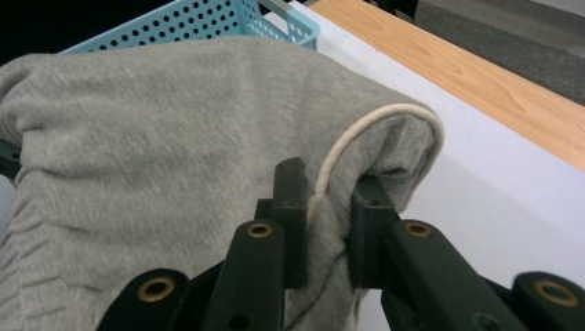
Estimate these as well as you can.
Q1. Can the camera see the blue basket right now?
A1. Yes

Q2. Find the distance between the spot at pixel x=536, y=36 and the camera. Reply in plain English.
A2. The spot at pixel x=536, y=36 sits about 128.7 centimetres away.

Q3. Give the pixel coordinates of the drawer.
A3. I'd need a view that shows the drawer, and this one doesn't.

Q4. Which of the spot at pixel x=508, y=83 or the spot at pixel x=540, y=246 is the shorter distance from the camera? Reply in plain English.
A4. The spot at pixel x=540, y=246 is in front.

